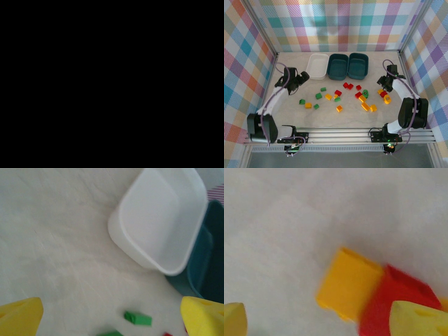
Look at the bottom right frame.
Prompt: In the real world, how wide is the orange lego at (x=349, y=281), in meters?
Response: Probably around 0.031 m.

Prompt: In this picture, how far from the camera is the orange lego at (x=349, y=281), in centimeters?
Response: Somewhere near 15.1 cm.

